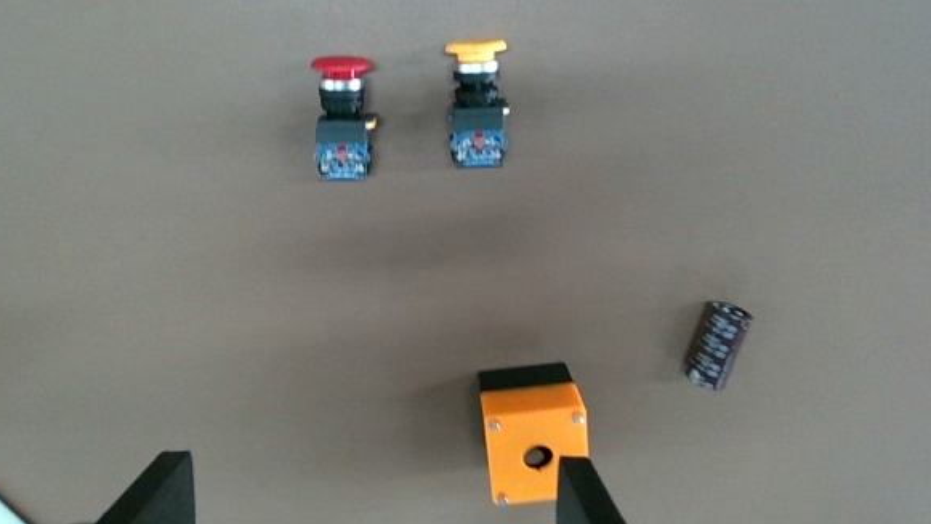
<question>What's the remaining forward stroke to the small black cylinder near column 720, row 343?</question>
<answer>That'd be 28.9 cm.</answer>
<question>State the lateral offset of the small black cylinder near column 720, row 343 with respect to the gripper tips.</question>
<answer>Roughly 23.5 cm right.</answer>
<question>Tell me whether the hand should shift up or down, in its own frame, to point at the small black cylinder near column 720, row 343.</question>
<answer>Go down.</answer>
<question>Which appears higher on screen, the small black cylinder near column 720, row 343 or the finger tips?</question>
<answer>In the image, the small black cylinder near column 720, row 343 appears higher than the finger tips.</answer>
